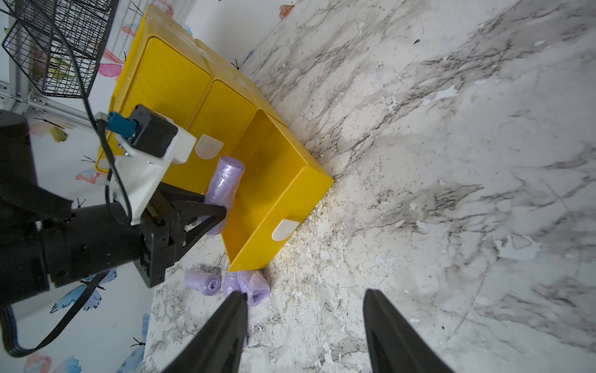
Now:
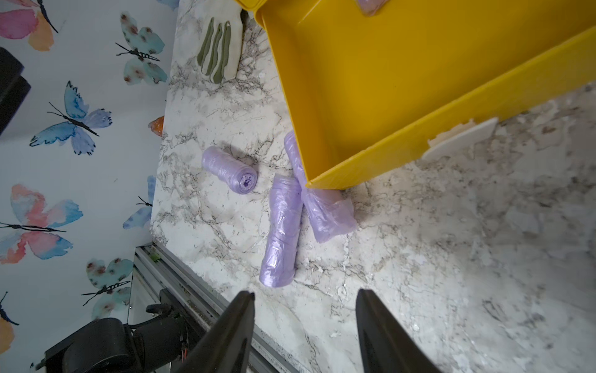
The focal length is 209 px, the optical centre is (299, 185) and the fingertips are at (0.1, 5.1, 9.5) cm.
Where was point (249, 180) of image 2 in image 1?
[215, 283]
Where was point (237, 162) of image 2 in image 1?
[206, 274]
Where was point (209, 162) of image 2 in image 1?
[188, 280]
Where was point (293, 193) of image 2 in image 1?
[235, 280]
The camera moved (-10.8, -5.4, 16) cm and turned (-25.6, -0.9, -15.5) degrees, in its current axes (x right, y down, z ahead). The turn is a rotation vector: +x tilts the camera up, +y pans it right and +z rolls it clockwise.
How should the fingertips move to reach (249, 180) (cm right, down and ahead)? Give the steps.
Same point in image 1: (215, 283)
Lens distortion: small
With the camera's turn undone = (215, 283) rotated by (25.6, 0.9, 15.5) degrees = (216, 161)
Parallax in x = 216 - 249 = -33 px
Pixels from centre = 216 - 299 = -83 px
Depth = (focal length * move right - pixels from centre * move ahead) / parallax = (209 * (-10.8) - (-83) * 16) / (-33) = (-2257.2 - (-1328)) / (-33) = -929.2 / (-33) = 28.2 cm
Right of the camera = (x - centre x) * depth / focal length = (249 - 299) * 28.2 / 209 = -6.7 cm
Down from the camera = (y - centre y) * depth / focal length = (180 - 185) * 28.2 / 209 = -0.7 cm
From the fingertips = (right, down, depth) - fingertips = (-6.7, -0.7, 28.2) - (0.1, 5.1, 9.5) = (-6.8, -5.8, 18.7) cm
If I closed now, would that point be between the fingertips? no
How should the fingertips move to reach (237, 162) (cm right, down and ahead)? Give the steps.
Same point in image 1: (206, 274)
Lens distortion: small
With the camera's turn undone = (206, 274) rotated by (25.6, 0.9, 15.5) degrees = (208, 151)
Parallax in x = 208 - 237 = -29 px
Pixels from centre = 208 - 299 = -91 px
Depth = (focal length * move right - pixels from centre * move ahead) / parallax = (209 * (-10.8) - (-91) * 16) / (-29) = (-2257.2 - (-1456)) / (-29) = -801.2 / (-29) = 27.6 cm
Right of the camera: about -8.2 cm
Down from the camera: about -2.8 cm
From the fingertips = (right, down, depth) - fingertips = (-8.2, -2.8, 27.6) - (0.1, 5.1, 9.5) = (-8.3, -7.9, 18.1) cm
If I closed now, would that point be between the fingertips? no
